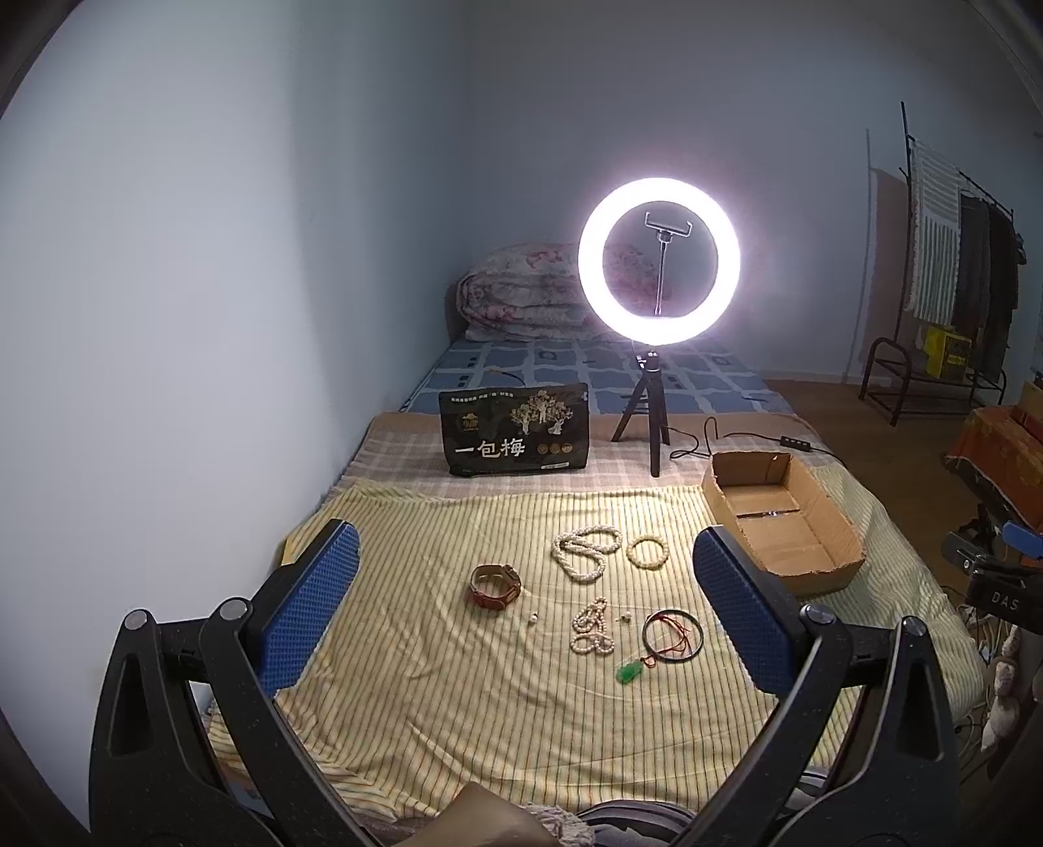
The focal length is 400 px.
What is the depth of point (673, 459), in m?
0.694
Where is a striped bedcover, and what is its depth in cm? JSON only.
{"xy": [422, 692], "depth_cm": 31.7}
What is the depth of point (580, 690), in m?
0.322
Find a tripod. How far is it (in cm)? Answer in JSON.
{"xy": [650, 386], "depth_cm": 64.8}
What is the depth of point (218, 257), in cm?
34.1
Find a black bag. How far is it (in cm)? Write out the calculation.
Position in the image: (494, 430)
Edges: (443, 434), (588, 426)
Span in the image = sqrt((588 - 443)**2 + (434 - 426)**2) = 145 px
Real span ~ 23.6 cm
Depth = focal length * real span / span in the image = 400 * 23.6 / 145 = 65.1 cm
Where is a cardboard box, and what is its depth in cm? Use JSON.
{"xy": [766, 498], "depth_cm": 55.1}
